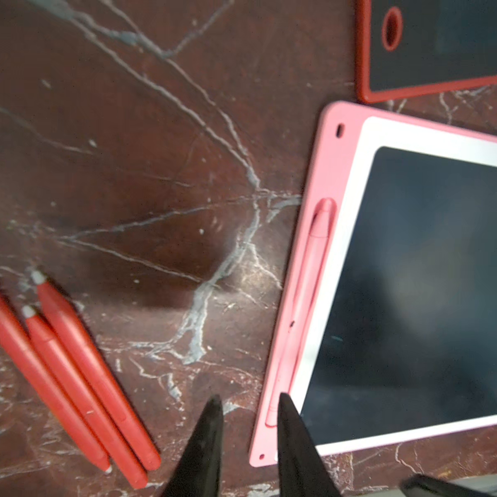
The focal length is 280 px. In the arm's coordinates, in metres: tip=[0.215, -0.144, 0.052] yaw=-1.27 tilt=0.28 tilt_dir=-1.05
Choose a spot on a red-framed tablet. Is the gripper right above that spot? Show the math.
Red-framed tablet: at (430, 45)
Spot straight below the gripper: (226, 329)
Gap right in the image ≈ 0.077 m
Gap up in the image ≈ 0.106 m
Image right, in the arm's axes = (cos(yaw), sin(yaw)) = (cos(-1.27), sin(-1.27)) = (0.296, -0.955)
Image up, in the arm's axes = (-sin(yaw), cos(yaw)) = (0.955, 0.296)
Move = gap right · image right + gap up · image up = 0.077 · (0.296, -0.955) + 0.106 · (0.955, 0.296) = (0.124, -0.042) m
New position = tip + move = (0.215, -0.144) + (0.124, -0.042) = (0.339, -0.186) m
Length of the move = √(0.124² + (-0.042)²) = 0.131 m
Lined up (within 0.02 m)? 0.131 ≥ 0.02, so no
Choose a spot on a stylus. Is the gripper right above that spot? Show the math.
Stylus: at (319, 228)
Spot straight below the gripper: (226, 329)
Gap right in the image ≈ 0.040 m
Gap up in the image ≈ 0.044 m
Image right, in the arm's axes = (cos(yaw), sin(yaw)) = (cos(-1.27), sin(-1.27)) = (0.296, -0.955)
Image up, in the arm's axes = (-sin(yaw), cos(yaw)) = (0.955, 0.296)
Move = gap right · image right + gap up · image up = 0.040 · (0.296, -0.955) + 0.044 · (0.955, 0.296) = (0.054, -0.025) m
New position = tip + move = (0.215, -0.144) + (0.054, -0.025) = (0.269, -0.169) m
Length of the move = √(0.054² + (-0.025)²) = 0.060 m
Lined up (within 0.02 m)? 0.060 ≥ 0.02, so no
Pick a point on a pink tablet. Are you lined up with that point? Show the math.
Pink tablet: at (471, 242)
Spot straight below the gripper: (226, 329)
Gap right in the image ≈ 0.126 m
Gap up in the image ≈ 0.029 m
Image right, in the arm's axes = (cos(yaw), sin(yaw)) = (cos(-1.27), sin(-1.27)) = (0.296, -0.955)
Image up, in the arm's axes = (-sin(yaw), cos(yaw)) = (0.955, 0.296)
Move = gap right · image right + gap up · image up = 0.126 · (0.296, -0.955) + 0.029 · (0.955, 0.296) = (0.065, -0.112) m
New position = tip + move = (0.215, -0.144) + (0.065, -0.112) = (0.280, -0.256) m
Length of the move = √(0.065² + (-0.112)²) = 0.129 m
Lined up (within 0.02 m)? 0.129 ≥ 0.02, so no
